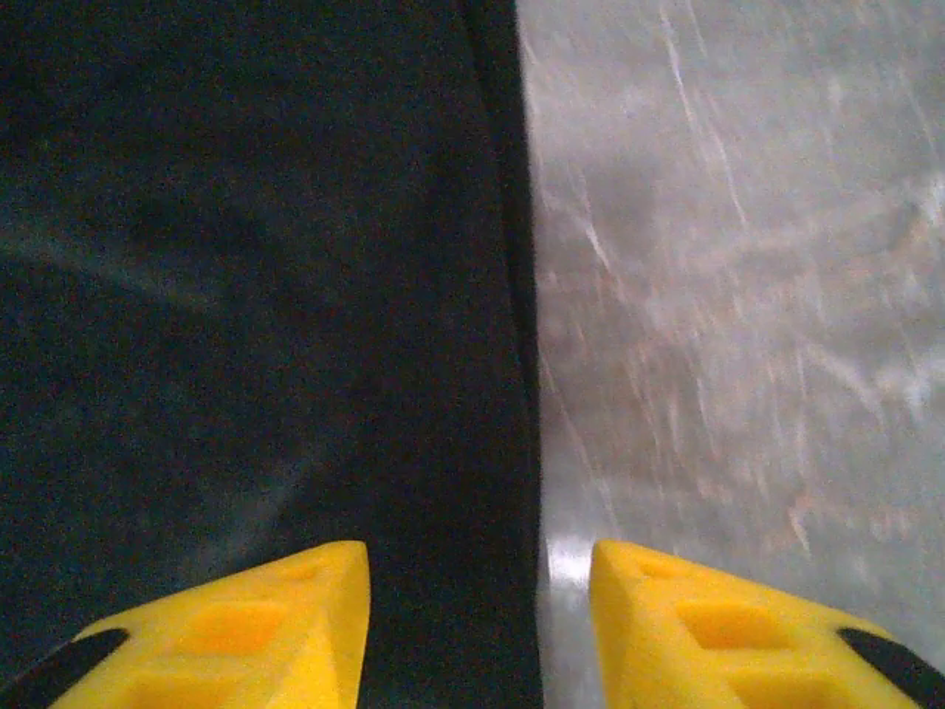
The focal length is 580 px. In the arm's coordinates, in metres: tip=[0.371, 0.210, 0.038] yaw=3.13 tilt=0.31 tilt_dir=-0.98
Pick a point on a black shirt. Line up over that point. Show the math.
Black shirt: pixel (266, 296)
Going straight down, the gripper lands at: (497, 516)
Error right in the picture ≈ -0.042 m
Error up in the picture ≈ 0.042 m
Picture right, in the arm's axes = (cos(yaw), sin(yaw)) = (cos(3.13), sin(3.13)) = (-1.000, 0.012)
Picture up, in the arm's axes = (-sin(yaw), cos(yaw)) = (-0.012, -1.000)
Move = error right × picture right + error up × picture up = -0.042 × (-1.000, 0.012) + 0.042 × (-0.012, -1.000) = (0.041, -0.043) m
New position = tip + move = (0.371, 0.210) + (0.041, -0.043) = (0.412, 0.167) m
Length of the move = √(0.041² + (-0.043)²) = 0.059 m
Already lined up (within 0.02 m)? 0.059 ≥ 0.02, so no
